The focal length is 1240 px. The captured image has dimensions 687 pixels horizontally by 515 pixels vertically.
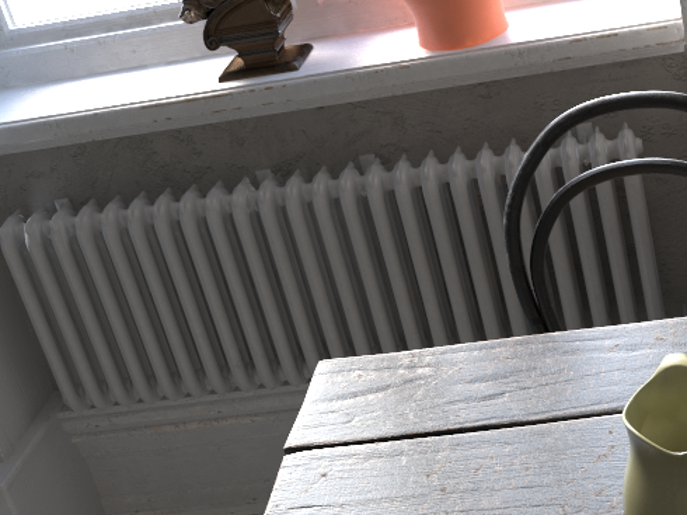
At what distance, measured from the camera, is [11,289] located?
2531 millimetres

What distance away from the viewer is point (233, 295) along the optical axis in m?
2.31

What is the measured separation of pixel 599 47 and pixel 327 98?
1.58 ft

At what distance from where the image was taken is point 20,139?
2293 millimetres

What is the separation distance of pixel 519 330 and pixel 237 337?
0.54 metres

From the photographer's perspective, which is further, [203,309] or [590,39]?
[203,309]

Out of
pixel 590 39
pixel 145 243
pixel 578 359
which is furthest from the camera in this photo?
pixel 145 243

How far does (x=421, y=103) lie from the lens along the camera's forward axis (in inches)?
85.0

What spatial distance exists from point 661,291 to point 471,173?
1.44ft

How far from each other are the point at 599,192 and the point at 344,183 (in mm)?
438

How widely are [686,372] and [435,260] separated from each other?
1.13 m

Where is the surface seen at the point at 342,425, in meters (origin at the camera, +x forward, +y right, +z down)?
(1.51, 0.00, 0.20)

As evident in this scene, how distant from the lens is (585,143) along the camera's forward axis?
2.07 meters

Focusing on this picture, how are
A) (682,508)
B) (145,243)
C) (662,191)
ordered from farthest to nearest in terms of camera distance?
(145,243) → (662,191) → (682,508)

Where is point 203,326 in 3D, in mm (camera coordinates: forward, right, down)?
(2368, -252, 124)

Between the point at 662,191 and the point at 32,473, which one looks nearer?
the point at 662,191

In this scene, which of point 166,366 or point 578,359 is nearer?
point 578,359

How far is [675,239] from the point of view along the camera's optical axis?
7.19 ft

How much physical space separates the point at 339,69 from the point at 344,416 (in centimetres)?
77

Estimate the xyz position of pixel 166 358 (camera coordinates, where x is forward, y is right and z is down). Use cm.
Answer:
(246, -33, 19)

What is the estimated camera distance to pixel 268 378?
2.39m

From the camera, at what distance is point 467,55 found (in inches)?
80.3

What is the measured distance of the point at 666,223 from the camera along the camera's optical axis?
2180 mm
